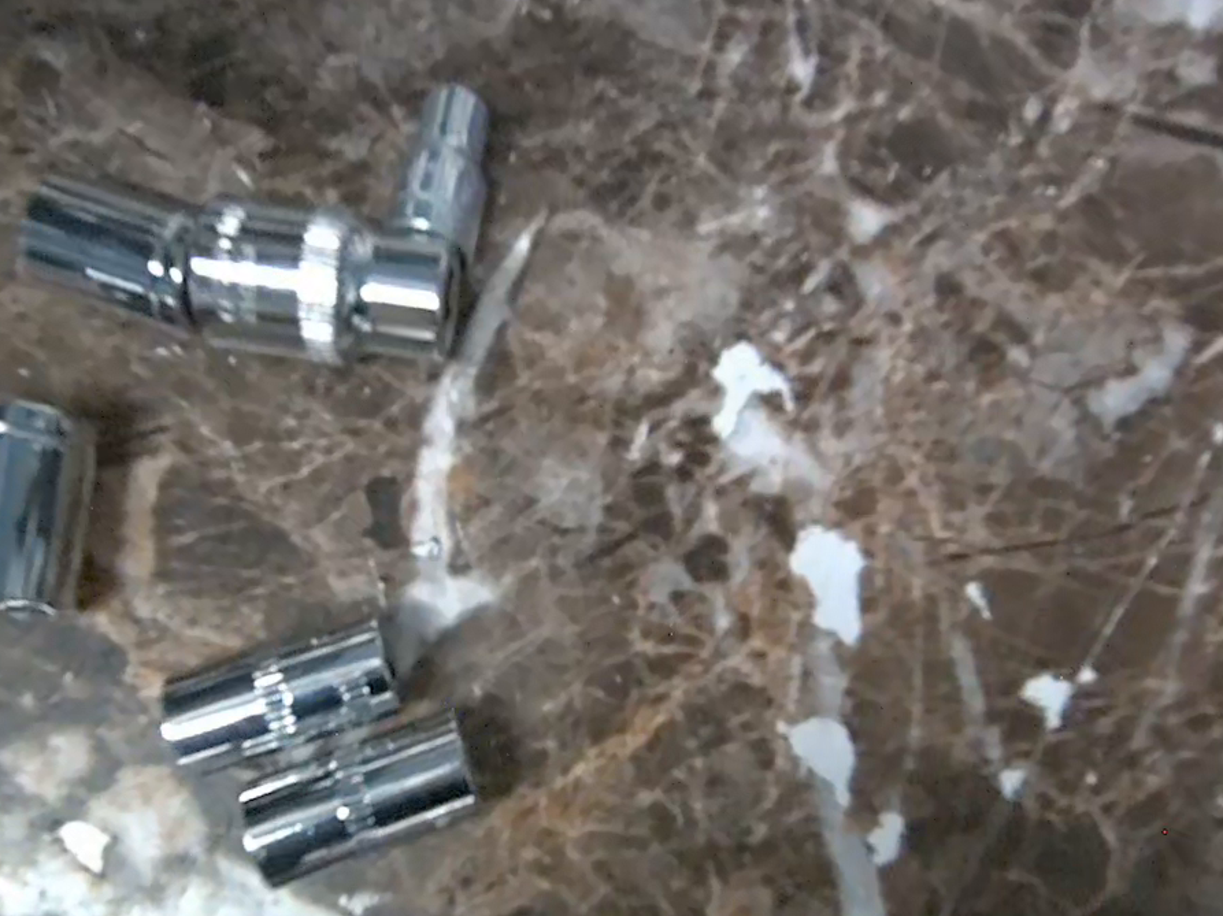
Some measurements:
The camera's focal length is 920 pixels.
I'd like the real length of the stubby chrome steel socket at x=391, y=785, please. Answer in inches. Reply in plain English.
The longest side of the stubby chrome steel socket at x=391, y=785 is approximately 1.0 in.

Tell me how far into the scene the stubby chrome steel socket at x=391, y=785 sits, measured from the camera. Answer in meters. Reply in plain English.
The depth of the stubby chrome steel socket at x=391, y=785 is 0.100 m.

